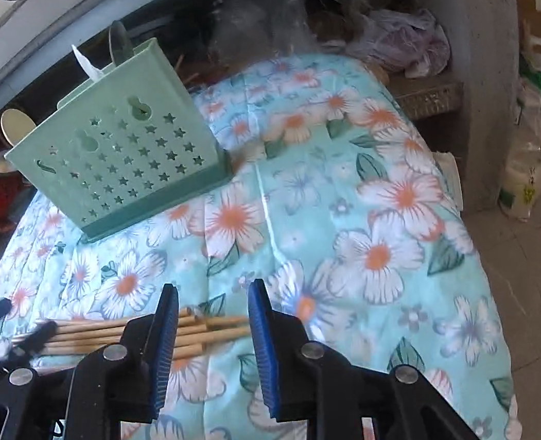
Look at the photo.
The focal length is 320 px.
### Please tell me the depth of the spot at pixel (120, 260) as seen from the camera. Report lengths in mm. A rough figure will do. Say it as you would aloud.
Two hundred fifty-seven millimetres

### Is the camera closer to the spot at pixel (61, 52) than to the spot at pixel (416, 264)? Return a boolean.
False

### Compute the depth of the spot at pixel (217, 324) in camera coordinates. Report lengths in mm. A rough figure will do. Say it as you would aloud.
One hundred ninety-four millimetres

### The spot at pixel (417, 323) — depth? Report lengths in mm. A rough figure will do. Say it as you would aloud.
One hundred sixty-five millimetres

